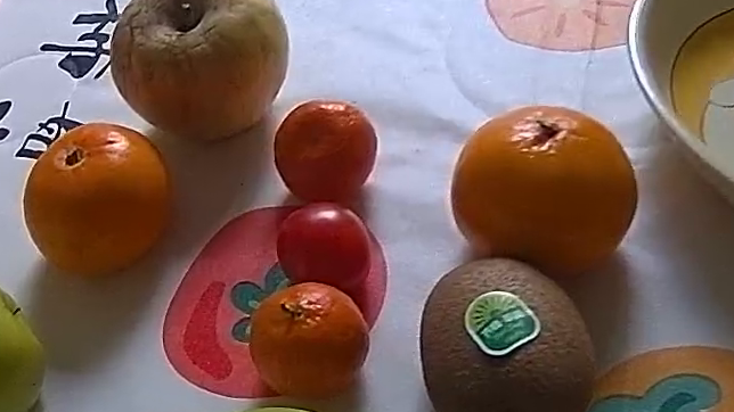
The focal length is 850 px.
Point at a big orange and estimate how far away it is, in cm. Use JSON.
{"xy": [544, 189], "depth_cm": 26.1}
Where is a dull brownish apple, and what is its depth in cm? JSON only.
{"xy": [200, 55], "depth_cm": 30.7}
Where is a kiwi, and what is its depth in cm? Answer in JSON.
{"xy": [507, 351], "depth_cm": 22.9}
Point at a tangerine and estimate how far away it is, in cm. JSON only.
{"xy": [310, 339], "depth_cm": 24.9}
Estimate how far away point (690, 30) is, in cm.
35.6
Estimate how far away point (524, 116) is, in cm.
27.6
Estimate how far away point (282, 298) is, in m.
0.256
